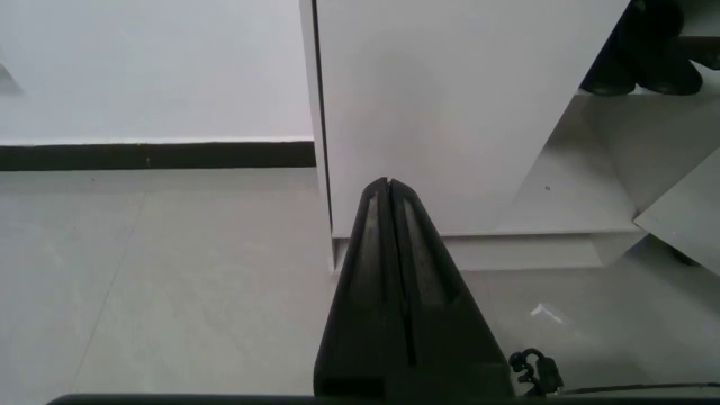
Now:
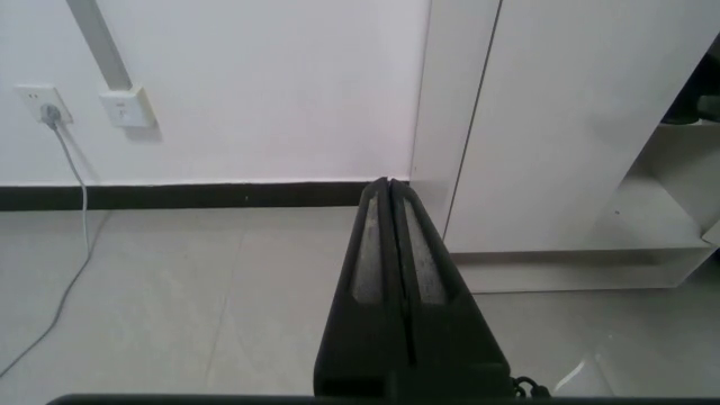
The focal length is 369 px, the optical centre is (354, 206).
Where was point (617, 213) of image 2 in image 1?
[547, 189]
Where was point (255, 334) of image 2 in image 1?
[139, 318]
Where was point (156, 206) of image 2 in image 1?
[45, 172]
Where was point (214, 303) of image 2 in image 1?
[99, 283]
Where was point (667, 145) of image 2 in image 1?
[617, 109]
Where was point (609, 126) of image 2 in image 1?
[501, 102]
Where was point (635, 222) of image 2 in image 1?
[565, 200]
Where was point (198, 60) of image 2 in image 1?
out of view
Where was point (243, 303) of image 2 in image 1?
[130, 283]
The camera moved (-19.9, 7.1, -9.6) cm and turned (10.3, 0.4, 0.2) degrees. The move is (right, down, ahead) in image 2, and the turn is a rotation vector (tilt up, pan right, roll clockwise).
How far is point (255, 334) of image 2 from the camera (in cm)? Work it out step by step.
Match in image 1: (139, 318)
Lens distortion: small
With the camera's turn undone = (139, 318) rotated by (-10.3, -0.4, -0.2) degrees = (120, 397)
Shift in x = 120 - 255 = -135 px
Pixels from centre = 120 - 354 = -234 px
Depth = (focal length * move right - pixels from centre * move ahead) / shift = (369 * (-19.9) - (-234) * (-9.6)) / (-135) = (-7343.1 - 2246.4) / (-135) = -9589.5 / (-135) = 71.0 cm
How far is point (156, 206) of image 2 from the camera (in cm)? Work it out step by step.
Match in image 1: (45, 172)
Lens distortion: small
With the camera's turn undone = (45, 172) rotated by (-10.3, -0.4, -0.2) degrees = (41, 240)
Shift in x = 41 - 156 = -115 px
Pixels from centre = 41 - 354 = -313 px
Depth = (focal length * move right - pixels from centre * move ahead) / shift = (369 * (-19.9) - (-313) * (-9.6)) / (-115) = (-7343.1 - 3004.8) / (-115) = -10347.9 / (-115) = 90.0 cm
